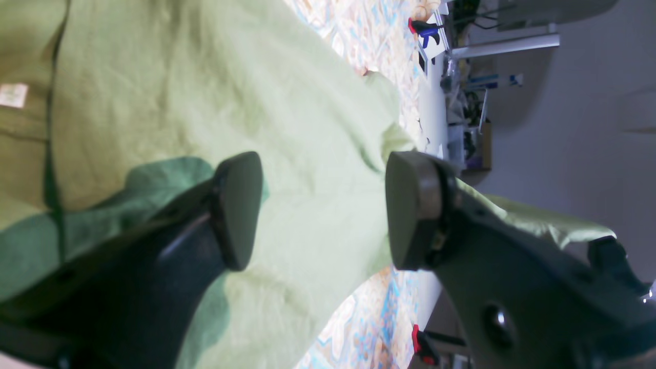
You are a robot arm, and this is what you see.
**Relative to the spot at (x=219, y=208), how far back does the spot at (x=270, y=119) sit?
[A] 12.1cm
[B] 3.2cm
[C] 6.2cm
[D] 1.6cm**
A

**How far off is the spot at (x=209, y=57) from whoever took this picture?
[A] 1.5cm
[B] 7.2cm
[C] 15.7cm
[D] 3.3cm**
C

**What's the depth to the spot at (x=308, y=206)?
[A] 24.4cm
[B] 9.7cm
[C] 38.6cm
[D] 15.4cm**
A

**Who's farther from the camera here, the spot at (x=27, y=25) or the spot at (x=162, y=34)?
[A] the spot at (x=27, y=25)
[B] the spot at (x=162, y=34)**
B

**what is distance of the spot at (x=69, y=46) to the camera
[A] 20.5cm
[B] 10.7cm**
B

